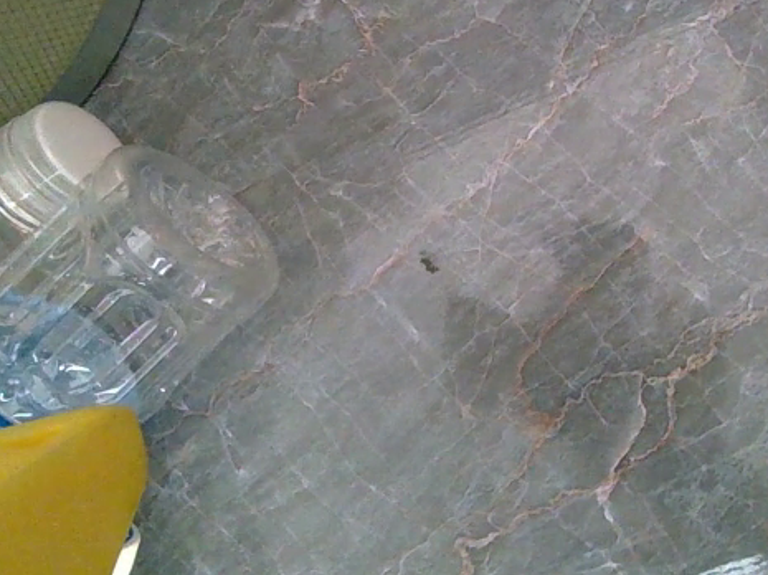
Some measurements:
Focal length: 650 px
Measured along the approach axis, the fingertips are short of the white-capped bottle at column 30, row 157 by 11.4 cm.
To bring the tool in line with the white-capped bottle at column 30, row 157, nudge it left.
